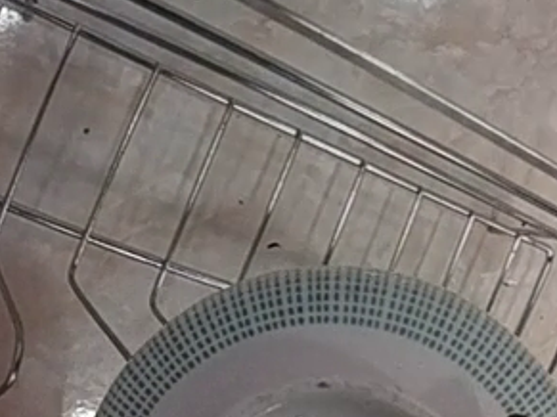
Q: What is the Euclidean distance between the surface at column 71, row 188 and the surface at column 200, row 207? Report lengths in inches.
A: Approx. 2.0 inches
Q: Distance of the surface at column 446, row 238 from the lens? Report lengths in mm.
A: Approx. 315 millimeters
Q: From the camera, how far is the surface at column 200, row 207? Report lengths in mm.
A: Approx. 267 millimeters
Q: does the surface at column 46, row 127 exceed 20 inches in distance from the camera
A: No
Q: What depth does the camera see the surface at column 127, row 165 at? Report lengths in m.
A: Approx. 0.252 meters
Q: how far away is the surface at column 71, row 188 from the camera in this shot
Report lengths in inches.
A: Approx. 9.7 inches
